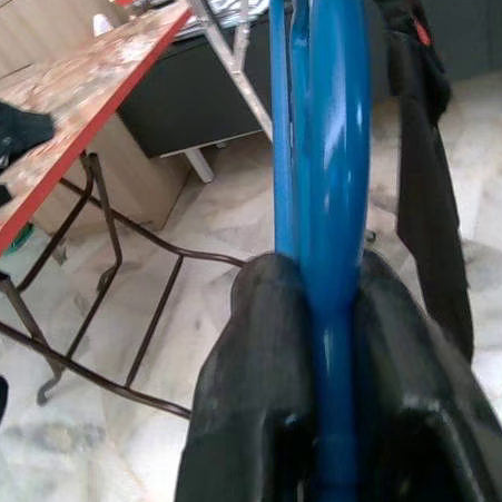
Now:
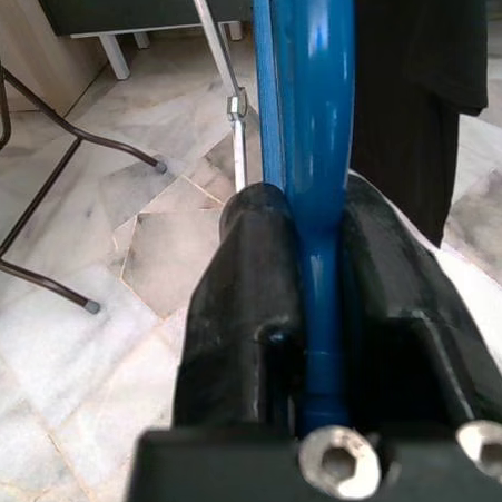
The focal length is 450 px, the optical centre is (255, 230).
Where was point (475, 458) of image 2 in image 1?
out of view
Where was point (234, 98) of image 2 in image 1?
hidden
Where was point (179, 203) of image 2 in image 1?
hidden
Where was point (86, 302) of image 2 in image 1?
hidden
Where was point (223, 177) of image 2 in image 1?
hidden
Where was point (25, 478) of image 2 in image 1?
out of view
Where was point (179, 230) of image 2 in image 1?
hidden
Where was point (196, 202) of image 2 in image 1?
hidden
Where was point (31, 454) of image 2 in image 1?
out of view
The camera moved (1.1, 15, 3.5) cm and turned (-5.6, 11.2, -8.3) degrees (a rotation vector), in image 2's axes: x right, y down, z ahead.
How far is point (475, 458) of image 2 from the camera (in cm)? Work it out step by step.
Match in image 1: out of view, so can't triangulate
Estimated depth ≈ 5.9 cm
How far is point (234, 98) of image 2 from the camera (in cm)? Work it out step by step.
Match in image 1: hidden, so can't triangulate
Estimated depth ≈ 86.7 cm
